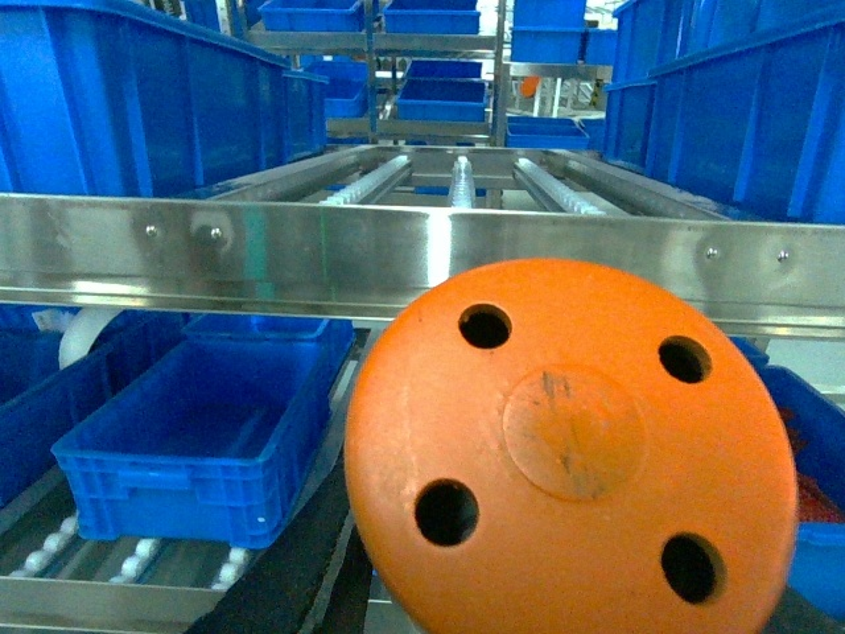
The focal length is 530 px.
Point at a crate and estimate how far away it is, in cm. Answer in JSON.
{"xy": [189, 465], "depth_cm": 73.5}
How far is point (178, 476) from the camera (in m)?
0.73
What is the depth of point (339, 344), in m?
1.35
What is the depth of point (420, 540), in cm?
6.8
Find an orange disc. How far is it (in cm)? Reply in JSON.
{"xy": [571, 465], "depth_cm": 7.1}
